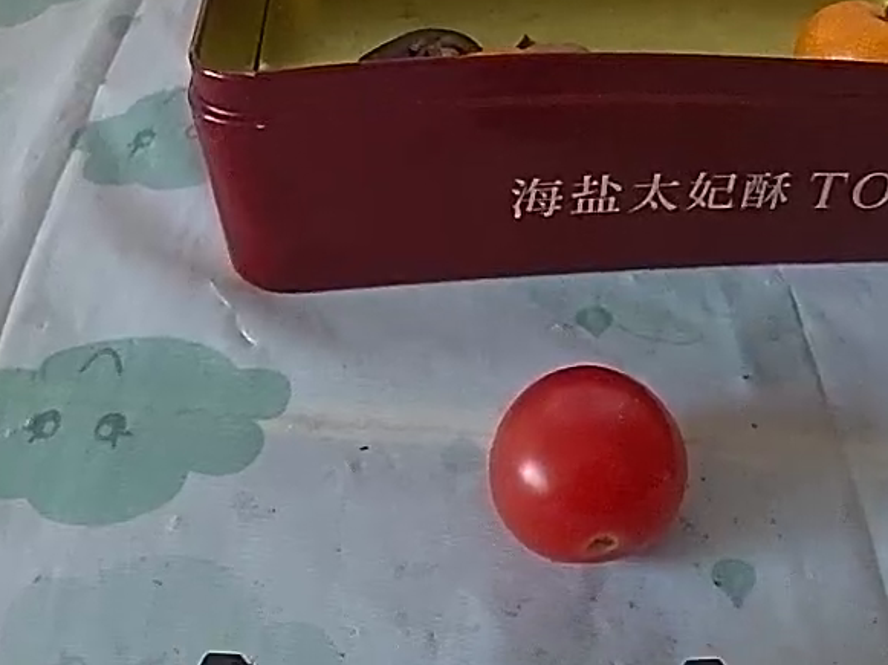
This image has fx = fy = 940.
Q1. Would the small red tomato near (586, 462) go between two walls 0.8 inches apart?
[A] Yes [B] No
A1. B

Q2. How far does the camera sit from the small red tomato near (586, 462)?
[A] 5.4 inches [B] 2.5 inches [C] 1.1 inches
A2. A

